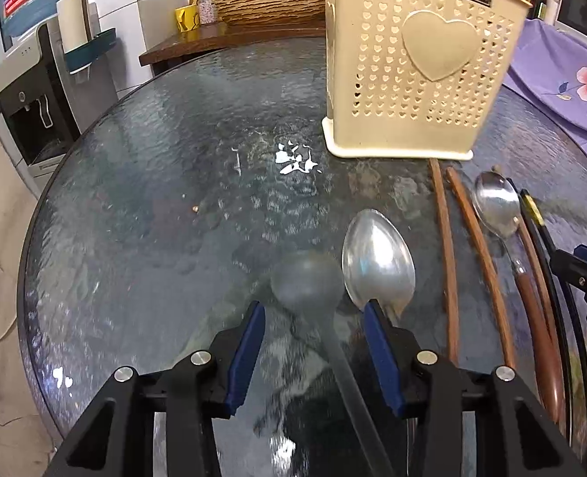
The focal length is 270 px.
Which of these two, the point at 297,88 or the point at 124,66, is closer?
the point at 297,88

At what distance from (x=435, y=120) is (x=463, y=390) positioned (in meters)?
0.18

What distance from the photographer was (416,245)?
0.500 feet

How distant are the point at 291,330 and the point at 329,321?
19mm

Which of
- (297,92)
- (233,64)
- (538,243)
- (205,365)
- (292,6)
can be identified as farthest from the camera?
(292,6)

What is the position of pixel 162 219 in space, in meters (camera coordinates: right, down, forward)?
(-0.092, -0.013, 0.176)

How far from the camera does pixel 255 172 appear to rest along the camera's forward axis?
0.649ft

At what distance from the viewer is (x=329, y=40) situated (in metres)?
0.15

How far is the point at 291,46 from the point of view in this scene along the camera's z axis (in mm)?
435

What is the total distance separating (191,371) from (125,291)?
0.10m

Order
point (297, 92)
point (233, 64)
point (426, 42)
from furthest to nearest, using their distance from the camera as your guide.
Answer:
1. point (233, 64)
2. point (297, 92)
3. point (426, 42)

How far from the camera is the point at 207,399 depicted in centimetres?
6.6

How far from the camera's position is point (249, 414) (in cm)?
10.4

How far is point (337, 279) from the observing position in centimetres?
14.2

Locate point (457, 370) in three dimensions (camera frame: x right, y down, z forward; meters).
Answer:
(0.048, 0.040, 0.063)

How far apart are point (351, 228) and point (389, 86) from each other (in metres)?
0.10

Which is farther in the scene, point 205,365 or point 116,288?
point 116,288

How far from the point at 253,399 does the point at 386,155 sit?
189mm

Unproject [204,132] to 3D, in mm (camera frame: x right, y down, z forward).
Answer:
(-87, -101, 240)

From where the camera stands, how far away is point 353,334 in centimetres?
12.4

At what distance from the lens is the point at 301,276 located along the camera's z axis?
0.474 ft

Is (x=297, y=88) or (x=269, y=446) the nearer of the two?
(x=269, y=446)

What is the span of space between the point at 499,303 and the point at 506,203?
0.07 m
